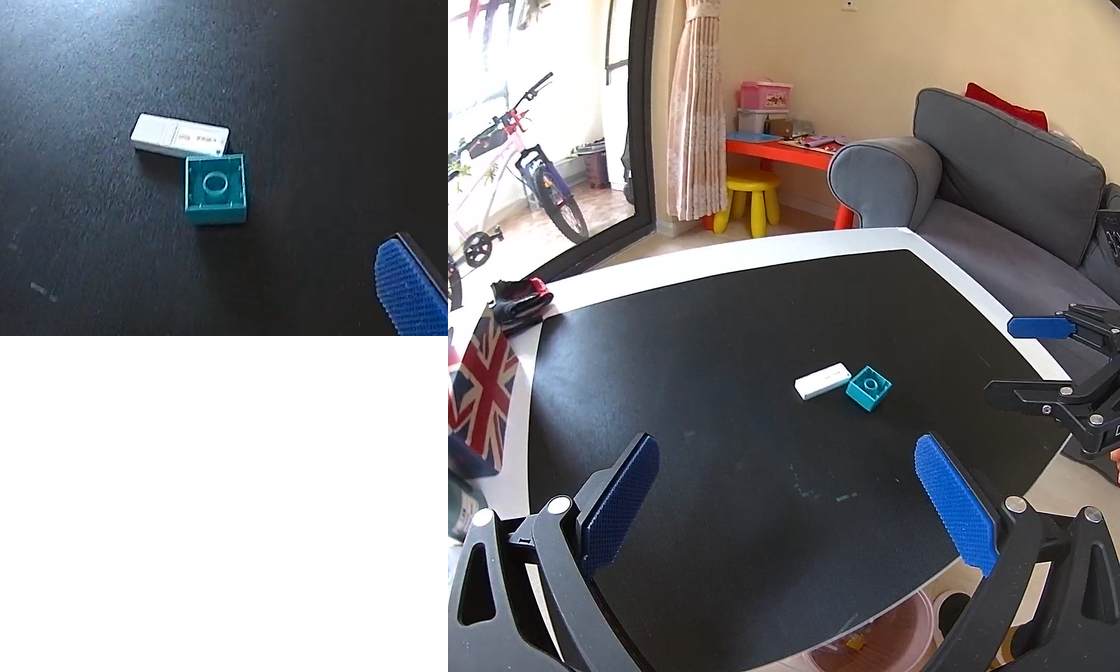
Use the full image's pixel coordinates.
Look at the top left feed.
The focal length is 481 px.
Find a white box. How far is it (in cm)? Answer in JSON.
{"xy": [180, 135], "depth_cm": 28.5}
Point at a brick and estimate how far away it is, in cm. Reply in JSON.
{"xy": [216, 190], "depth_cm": 25.1}
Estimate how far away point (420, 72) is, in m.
0.303
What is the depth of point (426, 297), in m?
0.081
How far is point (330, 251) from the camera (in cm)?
23.9
